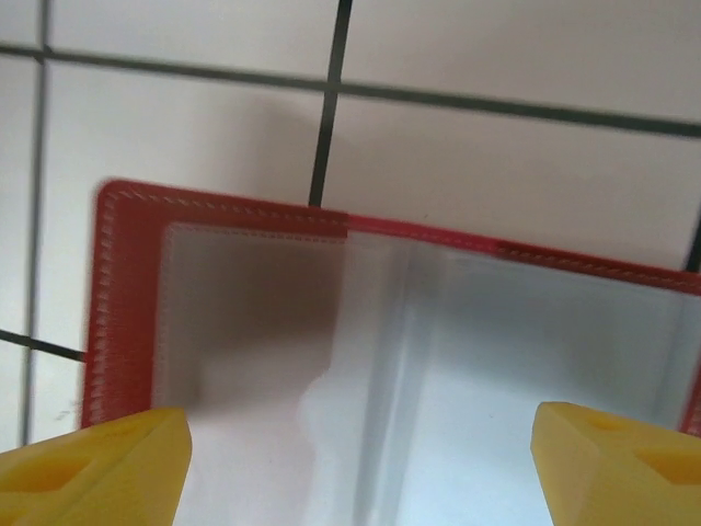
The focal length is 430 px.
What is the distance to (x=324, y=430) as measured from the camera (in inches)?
5.18

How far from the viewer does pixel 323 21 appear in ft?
0.393

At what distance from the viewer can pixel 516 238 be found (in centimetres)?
11.6

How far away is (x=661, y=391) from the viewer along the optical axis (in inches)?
4.38

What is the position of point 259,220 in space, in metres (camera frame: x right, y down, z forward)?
(-0.024, -0.012, 0.115)

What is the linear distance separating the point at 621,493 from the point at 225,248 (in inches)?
3.88

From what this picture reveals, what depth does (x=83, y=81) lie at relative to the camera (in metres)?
0.139

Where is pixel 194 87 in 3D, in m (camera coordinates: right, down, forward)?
(-0.047, -0.055, 0.131)

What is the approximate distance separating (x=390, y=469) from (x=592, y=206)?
0.306ft

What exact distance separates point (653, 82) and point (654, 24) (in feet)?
0.044

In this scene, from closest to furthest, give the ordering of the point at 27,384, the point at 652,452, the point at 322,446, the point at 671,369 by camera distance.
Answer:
the point at 652,452
the point at 671,369
the point at 322,446
the point at 27,384

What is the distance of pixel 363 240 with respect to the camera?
0.118 metres

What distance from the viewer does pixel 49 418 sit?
0.159 meters

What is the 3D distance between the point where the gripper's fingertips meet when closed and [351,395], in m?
0.037

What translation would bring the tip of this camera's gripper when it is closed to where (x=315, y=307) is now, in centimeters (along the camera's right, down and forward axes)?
(-1.2, -2.3, 2.9)

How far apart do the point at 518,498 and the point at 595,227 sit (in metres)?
0.078

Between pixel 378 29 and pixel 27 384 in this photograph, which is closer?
pixel 378 29

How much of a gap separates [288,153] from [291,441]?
87 mm

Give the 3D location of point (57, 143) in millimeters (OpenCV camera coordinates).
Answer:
(-98, -42, 144)

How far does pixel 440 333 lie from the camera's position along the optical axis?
12.3 centimetres

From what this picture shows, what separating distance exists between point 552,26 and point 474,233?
55 millimetres

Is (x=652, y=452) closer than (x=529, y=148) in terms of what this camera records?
Yes

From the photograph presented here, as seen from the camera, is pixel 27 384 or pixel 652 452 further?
pixel 27 384

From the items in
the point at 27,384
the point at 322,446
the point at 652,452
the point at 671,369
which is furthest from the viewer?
the point at 27,384

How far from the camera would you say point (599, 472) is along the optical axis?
0.069 m

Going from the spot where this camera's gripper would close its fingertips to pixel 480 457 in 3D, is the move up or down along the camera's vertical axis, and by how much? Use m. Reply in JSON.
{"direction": "down", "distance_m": 0.020}

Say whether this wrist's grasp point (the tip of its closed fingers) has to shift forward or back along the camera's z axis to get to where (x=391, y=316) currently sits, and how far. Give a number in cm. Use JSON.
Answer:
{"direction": "forward", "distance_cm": 3.2}
